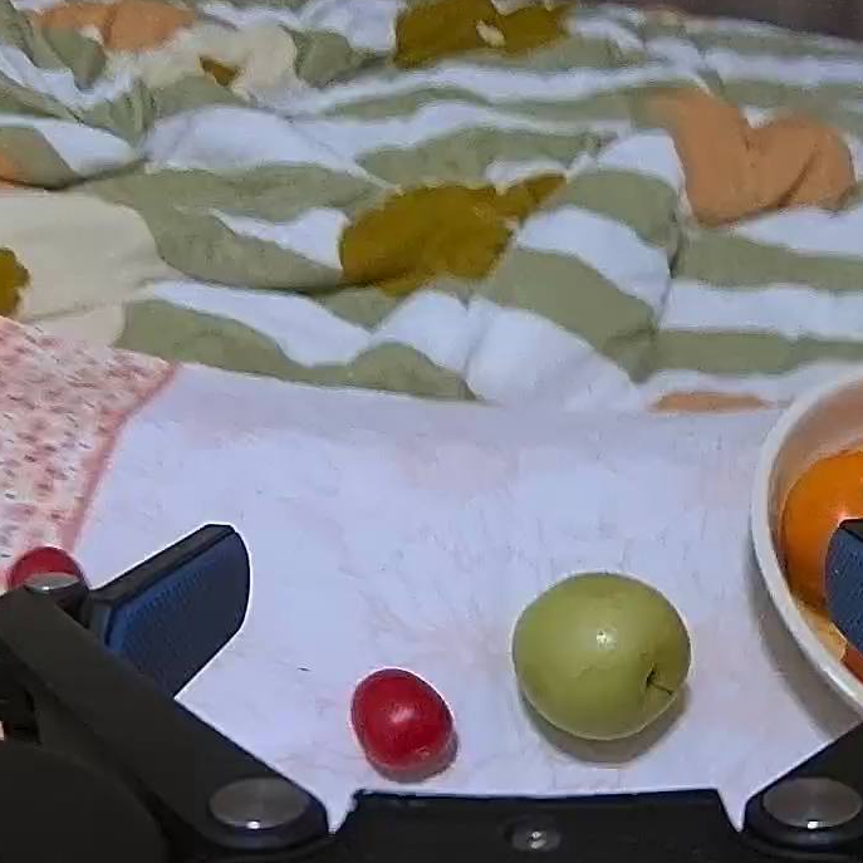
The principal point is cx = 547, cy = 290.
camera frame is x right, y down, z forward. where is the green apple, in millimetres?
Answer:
(19, 98, 268)
